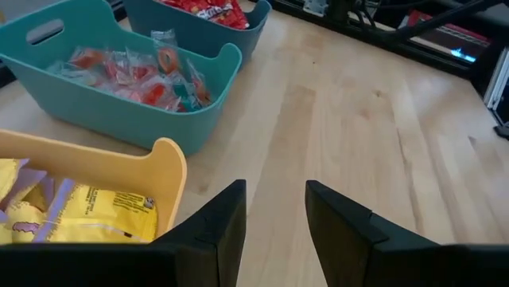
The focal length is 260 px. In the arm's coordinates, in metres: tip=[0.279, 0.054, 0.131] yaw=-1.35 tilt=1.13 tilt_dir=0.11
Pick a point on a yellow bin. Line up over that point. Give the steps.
Yellow bin: pixel (163, 159)
Where the gripper would land: below the picture
Gap right in the picture ~ -0.065 m
Gap up in the picture ~ 0.065 m
Picture right, in the arm's axes = (cos(yaw), sin(yaw)) = (cos(-1.35), sin(-1.35)) = (0.219, -0.976)
Picture up, in the arm's axes = (-sin(yaw), cos(yaw)) = (0.976, 0.219)
Move = gap right * picture right + gap up * picture up = -0.065 * (0.219, -0.976) + 0.065 * (0.976, 0.219) = (0.049, 0.078) m
New position = tip + move = (0.279, 0.054) + (0.049, 0.078) = (0.328, 0.132) m
Distance to move = sqrt(0.049**2 + 0.078**2) = 0.092 m
Already lined up (within 0.02 m)? 0.092 >= 0.02, so no
